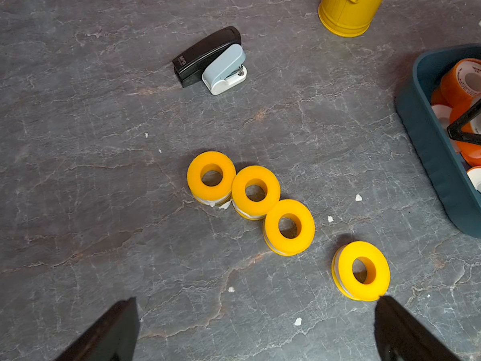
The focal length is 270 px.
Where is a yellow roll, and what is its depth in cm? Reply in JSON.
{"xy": [287, 208], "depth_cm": 31.6}
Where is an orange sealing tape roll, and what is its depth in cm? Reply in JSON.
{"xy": [473, 77], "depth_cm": 38.6}
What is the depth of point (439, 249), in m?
0.338
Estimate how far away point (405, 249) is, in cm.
33.5
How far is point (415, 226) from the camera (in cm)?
34.7
